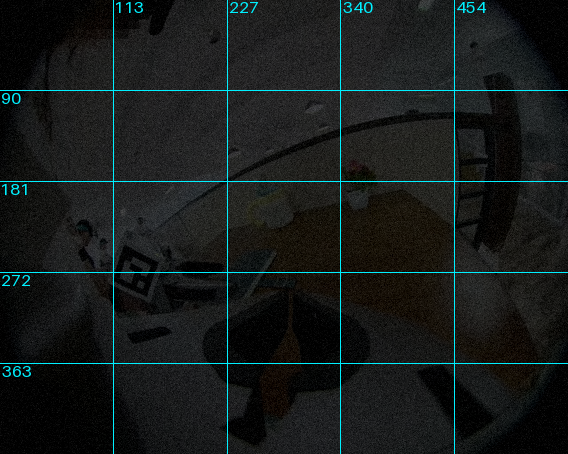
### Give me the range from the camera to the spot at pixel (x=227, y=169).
4.91 m

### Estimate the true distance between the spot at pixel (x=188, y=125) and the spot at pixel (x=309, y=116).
4.13 m

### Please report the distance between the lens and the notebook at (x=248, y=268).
0.33 m

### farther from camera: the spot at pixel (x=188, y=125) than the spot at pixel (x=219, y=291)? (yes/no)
Yes

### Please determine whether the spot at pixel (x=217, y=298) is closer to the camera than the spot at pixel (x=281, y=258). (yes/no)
Yes

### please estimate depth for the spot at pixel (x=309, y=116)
4.22 m

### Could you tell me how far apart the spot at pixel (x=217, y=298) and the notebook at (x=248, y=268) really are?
0.15 m

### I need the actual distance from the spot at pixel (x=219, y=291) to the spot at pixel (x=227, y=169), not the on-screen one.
5.80 m

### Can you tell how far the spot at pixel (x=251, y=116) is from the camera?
3.90 m

